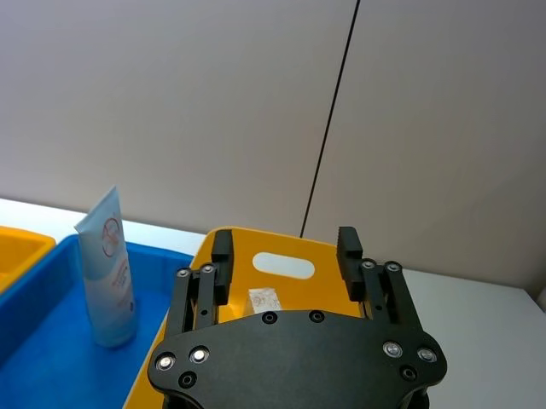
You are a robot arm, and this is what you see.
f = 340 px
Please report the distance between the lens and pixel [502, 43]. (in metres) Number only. 0.452
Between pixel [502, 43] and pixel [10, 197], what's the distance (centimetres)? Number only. 82.9
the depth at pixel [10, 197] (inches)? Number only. 23.7
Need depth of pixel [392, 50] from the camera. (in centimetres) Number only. 46.0
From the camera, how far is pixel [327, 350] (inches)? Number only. 4.0
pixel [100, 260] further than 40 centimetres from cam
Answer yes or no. No
